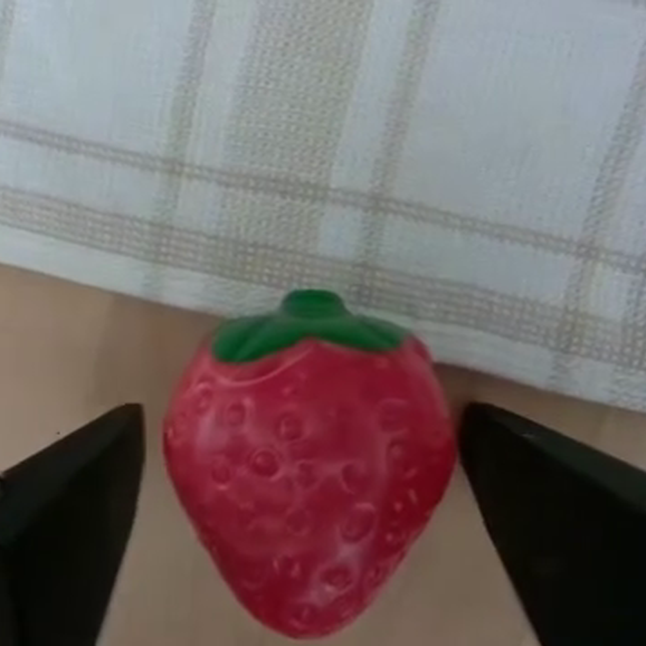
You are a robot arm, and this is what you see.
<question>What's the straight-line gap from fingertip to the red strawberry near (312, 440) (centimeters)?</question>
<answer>4.0</answer>
